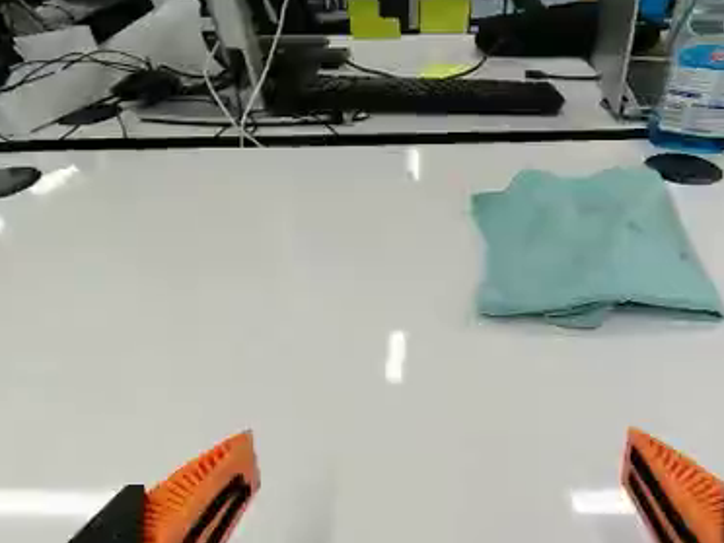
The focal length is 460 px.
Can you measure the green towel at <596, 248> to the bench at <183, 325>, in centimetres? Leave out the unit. 33.9
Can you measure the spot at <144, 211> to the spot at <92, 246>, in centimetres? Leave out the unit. 7.3
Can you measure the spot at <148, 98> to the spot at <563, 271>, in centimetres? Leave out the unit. 68.4
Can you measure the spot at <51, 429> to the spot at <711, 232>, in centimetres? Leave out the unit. 56.9
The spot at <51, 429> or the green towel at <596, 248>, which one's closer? spot at <51, 429>
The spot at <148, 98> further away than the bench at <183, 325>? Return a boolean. true
